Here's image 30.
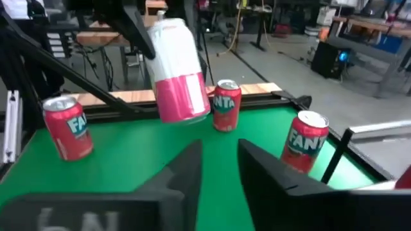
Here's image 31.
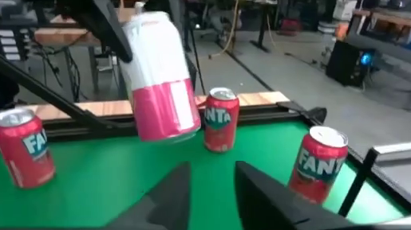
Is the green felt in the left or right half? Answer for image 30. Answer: left
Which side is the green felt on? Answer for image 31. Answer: left
